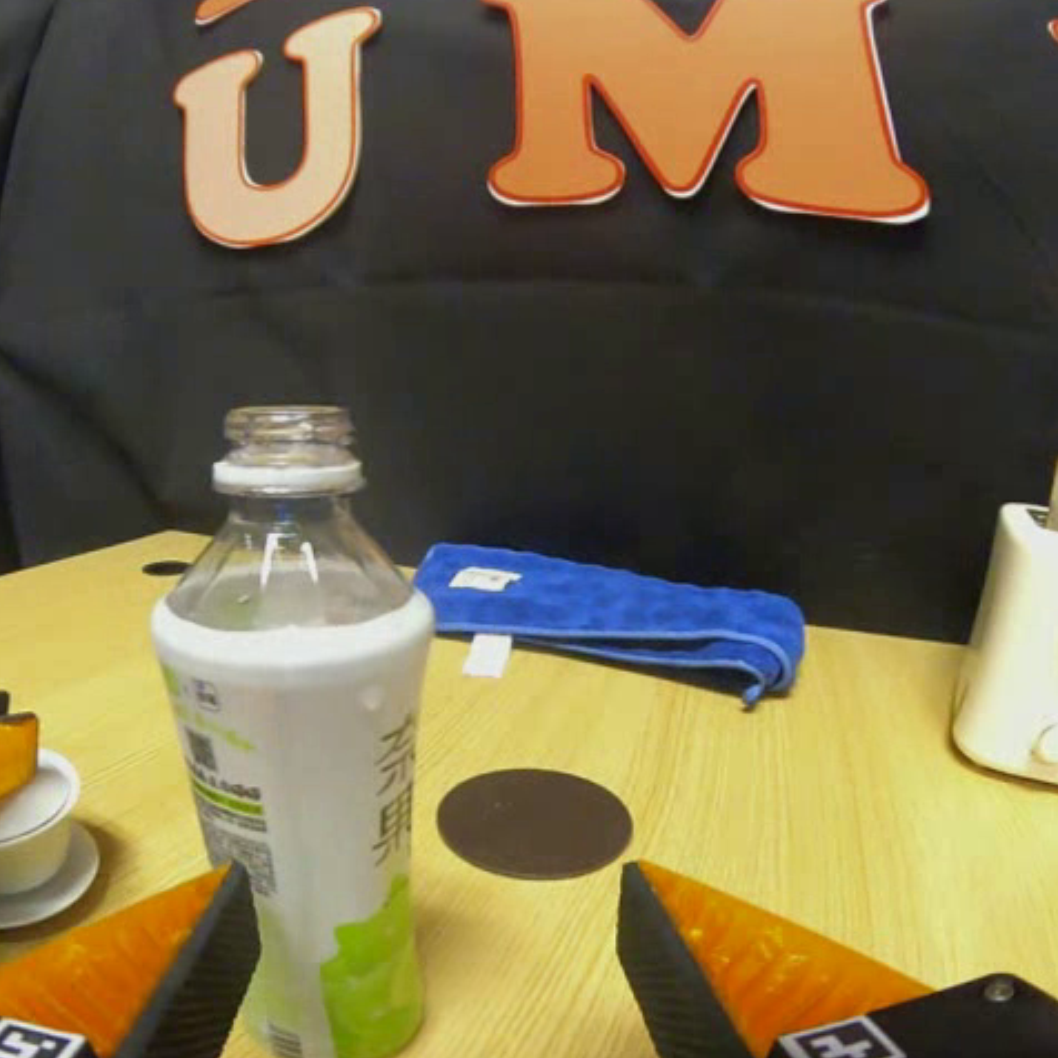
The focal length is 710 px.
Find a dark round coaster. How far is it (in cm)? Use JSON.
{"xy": [530, 823], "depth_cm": 31.0}
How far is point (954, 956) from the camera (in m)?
0.186
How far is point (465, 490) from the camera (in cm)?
61.9
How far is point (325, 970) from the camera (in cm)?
15.4
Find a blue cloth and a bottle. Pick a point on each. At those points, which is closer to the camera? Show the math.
Blue cloth: at (590, 612), depth ~ 50.7 cm
Bottle: at (294, 623), depth ~ 12.6 cm
Compare the depths: 12.6 < 50.7
Closer: bottle
